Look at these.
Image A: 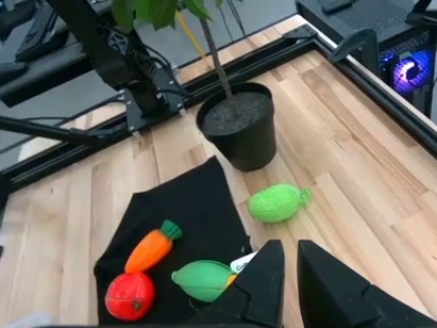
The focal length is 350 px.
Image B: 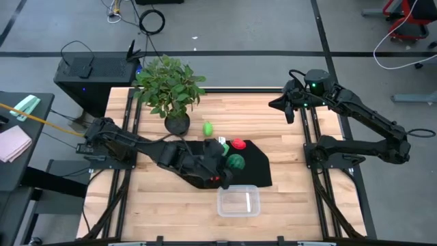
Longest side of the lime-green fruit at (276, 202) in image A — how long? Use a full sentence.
The physical length of the lime-green fruit at (276, 202) in image A comes to roughly 84 mm.

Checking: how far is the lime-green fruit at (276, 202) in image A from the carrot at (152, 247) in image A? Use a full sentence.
Going straight from the lime-green fruit at (276, 202) in image A to the carrot at (152, 247) in image A covers 181 mm.

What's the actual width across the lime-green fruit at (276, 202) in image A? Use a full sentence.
The width of the lime-green fruit at (276, 202) in image A is 48 mm.

